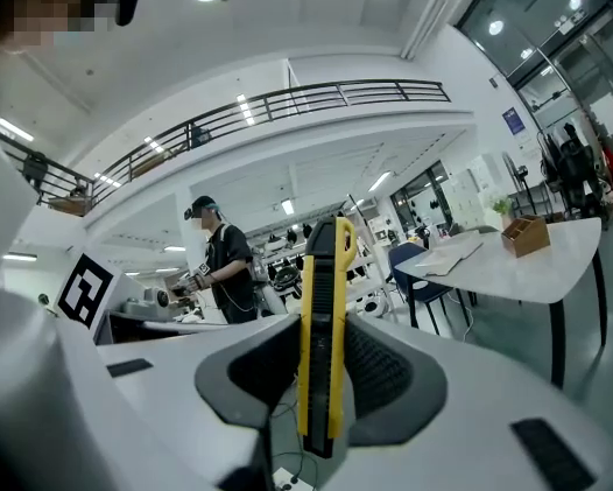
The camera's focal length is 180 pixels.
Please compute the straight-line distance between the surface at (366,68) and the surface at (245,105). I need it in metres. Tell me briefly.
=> Around 2.7 m.
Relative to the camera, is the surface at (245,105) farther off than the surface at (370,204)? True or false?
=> False
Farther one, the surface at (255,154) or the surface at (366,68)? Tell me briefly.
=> The surface at (366,68), it's more distant.
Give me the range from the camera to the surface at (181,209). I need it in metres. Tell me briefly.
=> Its depth is about 2.1 m.
